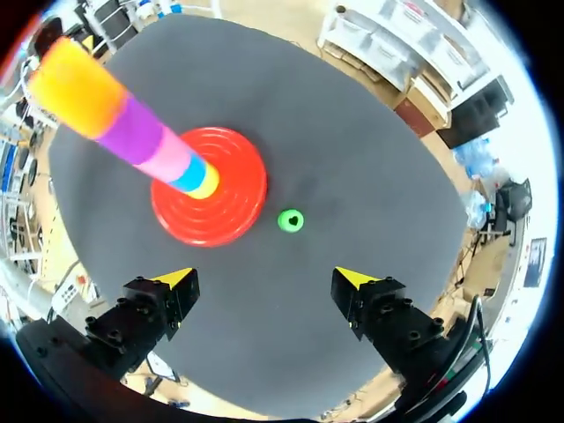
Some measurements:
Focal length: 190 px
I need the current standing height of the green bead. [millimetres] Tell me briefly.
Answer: As it sits, the green bead is 32 mm tall.
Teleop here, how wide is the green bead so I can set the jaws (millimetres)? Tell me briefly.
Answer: The width of the green bead is 34 mm.
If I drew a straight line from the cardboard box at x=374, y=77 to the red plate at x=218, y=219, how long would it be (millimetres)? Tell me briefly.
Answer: The distance from the cardboard box at x=374, y=77 to the red plate at x=218, y=219 is 1601 mm.
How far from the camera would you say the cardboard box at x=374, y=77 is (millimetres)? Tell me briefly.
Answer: From the viewpoint of this photo, the cardboard box at x=374, y=77 is 1051 mm away.
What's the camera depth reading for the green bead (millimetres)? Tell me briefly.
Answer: The green bead has a depth from the camera of 233 mm.
